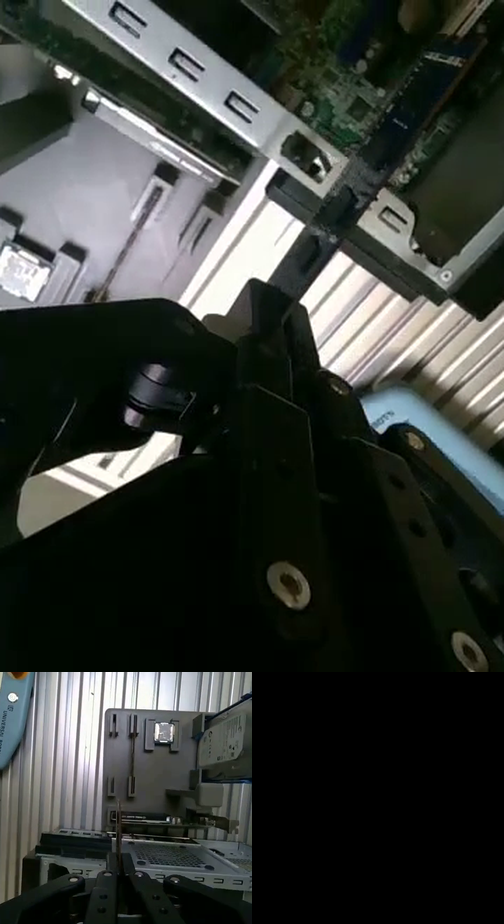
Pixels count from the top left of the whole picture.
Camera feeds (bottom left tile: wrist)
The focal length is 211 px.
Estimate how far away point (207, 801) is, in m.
0.251
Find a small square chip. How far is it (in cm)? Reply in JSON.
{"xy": [163, 732], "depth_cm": 36.7}
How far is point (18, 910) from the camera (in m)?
0.081
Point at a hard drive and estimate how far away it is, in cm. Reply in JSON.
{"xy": [228, 739], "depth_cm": 29.1}
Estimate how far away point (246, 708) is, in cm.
25.9
